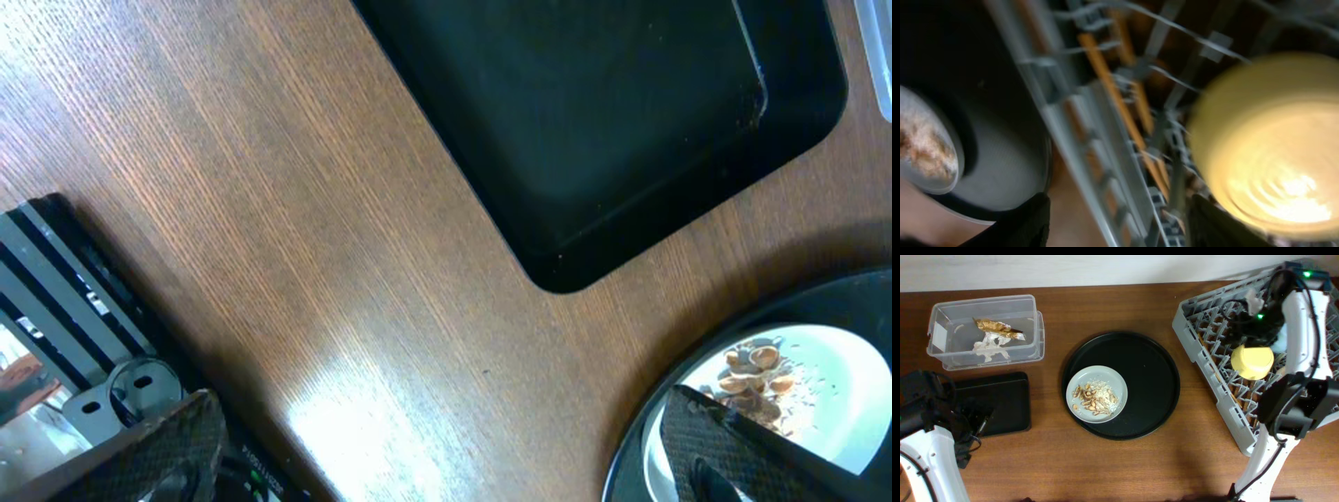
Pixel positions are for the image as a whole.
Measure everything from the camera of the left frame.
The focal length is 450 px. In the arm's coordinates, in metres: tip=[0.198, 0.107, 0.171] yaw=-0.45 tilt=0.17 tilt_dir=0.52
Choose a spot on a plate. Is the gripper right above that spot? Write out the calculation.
Plate: at (840, 394)
Where the gripper would land: (416, 213)
Offset right in the image ≈ 0.315 m
Offset up in the image ≈ -0.142 m
Image right, in the arm's axes = (cos(yaw), sin(yaw)) = (cos(-0.45), sin(-0.45)) = (0.900, -0.435)
Image up, in the arm's axes = (-sin(yaw), cos(yaw)) = (0.435, 0.900)
Move = offset right × image right + offset up × image up = 0.315 × (0.900, -0.435) + (-0.142) × (0.435, 0.900) = (0.222, -0.265) m
Target = tip + move = (0.198, 0.107) + (0.222, -0.265) = (0.420, -0.158) m
Distance to move = √(0.222² + (-0.265)²) = 0.346 m
Lined up (within 0.02 m)? 0.346 ≥ 0.02, so no
